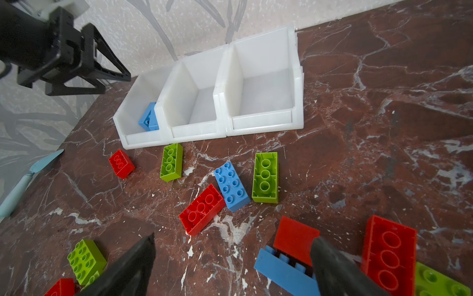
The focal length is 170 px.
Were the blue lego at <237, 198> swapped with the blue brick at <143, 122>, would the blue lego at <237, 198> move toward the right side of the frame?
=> no
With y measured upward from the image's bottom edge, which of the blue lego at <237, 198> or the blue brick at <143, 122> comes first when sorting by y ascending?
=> the blue lego
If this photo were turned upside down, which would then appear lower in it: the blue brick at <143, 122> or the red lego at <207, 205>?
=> the blue brick
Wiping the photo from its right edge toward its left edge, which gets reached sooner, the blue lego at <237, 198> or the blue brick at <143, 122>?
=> the blue lego
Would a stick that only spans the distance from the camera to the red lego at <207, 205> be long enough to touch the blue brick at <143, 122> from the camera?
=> no
